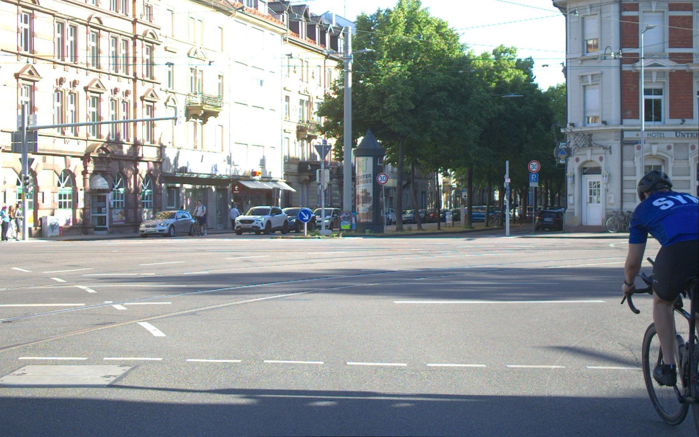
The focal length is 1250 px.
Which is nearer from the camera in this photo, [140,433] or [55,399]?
[140,433]

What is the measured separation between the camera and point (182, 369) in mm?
10397

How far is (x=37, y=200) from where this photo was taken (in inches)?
2288

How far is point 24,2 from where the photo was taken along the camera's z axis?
6038 centimetres

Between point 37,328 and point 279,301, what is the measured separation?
4.33 m

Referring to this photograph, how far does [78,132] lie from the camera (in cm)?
6576

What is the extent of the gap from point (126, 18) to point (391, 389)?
6426cm

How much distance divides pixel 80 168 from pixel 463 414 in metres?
59.8

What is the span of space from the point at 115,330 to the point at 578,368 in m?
4.98

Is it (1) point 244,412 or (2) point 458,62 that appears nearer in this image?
(1) point 244,412

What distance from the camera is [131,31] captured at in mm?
71513

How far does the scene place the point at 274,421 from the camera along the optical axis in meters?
8.17

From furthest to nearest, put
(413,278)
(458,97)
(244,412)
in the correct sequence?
(458,97)
(413,278)
(244,412)

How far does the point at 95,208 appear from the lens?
67652mm

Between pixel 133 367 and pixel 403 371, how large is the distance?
2.27m

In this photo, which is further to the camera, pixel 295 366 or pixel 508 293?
pixel 508 293

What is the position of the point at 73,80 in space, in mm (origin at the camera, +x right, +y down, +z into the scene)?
(-14313, -6942, 65238)

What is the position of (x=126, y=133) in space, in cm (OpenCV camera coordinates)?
(-1267, -460, 7156)

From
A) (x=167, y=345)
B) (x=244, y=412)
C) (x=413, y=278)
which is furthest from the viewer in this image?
(x=413, y=278)

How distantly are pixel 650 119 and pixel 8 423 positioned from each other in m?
52.4

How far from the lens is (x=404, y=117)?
2654 inches

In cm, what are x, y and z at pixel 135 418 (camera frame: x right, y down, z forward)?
(-140, 134, 825)

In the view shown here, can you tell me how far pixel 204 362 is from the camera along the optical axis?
10930mm
